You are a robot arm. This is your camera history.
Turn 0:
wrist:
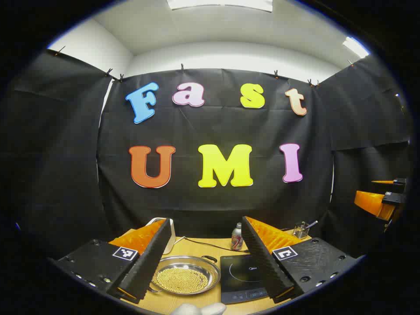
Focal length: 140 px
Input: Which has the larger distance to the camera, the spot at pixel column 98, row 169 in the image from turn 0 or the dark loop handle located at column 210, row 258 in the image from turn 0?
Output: spot at pixel column 98, row 169 in the image from turn 0
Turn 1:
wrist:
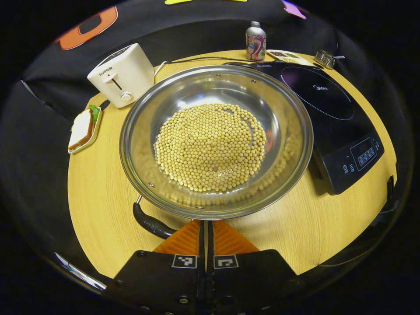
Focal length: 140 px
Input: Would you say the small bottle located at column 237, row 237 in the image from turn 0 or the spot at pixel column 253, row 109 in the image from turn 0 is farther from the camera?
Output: spot at pixel column 253, row 109 in the image from turn 0
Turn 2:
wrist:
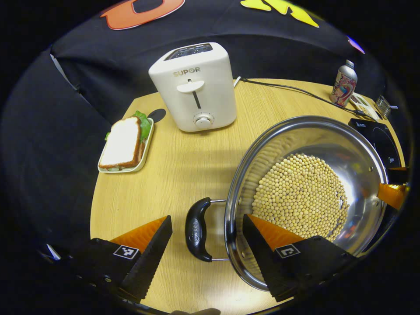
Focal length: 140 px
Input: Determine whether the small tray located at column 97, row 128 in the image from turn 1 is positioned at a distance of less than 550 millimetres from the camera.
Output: Yes.
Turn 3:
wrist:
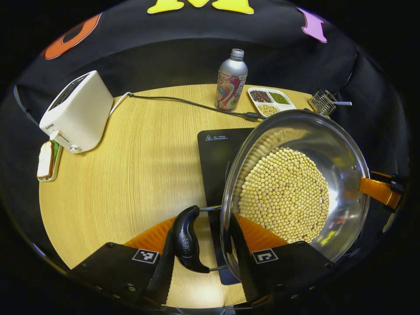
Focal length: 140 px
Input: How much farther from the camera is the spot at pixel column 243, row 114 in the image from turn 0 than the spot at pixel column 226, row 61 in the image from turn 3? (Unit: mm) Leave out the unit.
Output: 633
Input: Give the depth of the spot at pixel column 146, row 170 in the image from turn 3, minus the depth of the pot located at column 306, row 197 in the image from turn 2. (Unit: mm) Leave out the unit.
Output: 89
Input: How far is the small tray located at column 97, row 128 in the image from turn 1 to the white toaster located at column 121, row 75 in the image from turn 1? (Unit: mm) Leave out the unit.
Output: 177
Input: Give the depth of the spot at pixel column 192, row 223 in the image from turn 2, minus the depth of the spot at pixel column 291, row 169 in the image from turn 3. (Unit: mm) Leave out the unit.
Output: -61
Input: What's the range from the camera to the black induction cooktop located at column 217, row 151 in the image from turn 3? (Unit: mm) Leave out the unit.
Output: 228
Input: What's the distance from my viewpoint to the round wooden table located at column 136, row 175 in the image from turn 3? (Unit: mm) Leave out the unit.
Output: 249
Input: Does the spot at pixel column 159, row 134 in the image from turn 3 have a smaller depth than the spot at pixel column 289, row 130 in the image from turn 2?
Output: No.
